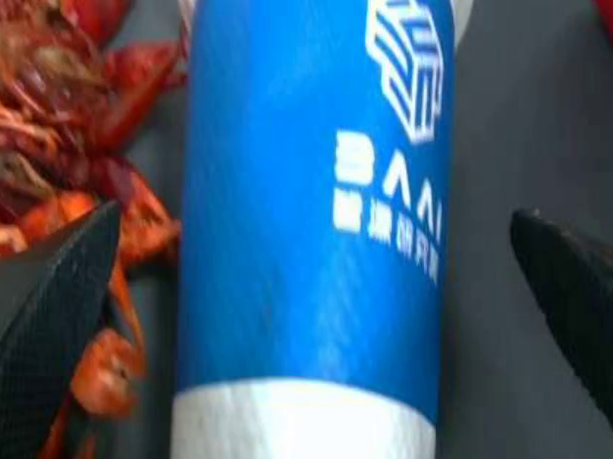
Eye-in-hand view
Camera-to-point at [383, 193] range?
10 centimeters
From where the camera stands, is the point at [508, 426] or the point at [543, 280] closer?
the point at [543, 280]
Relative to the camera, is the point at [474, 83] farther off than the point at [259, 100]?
yes
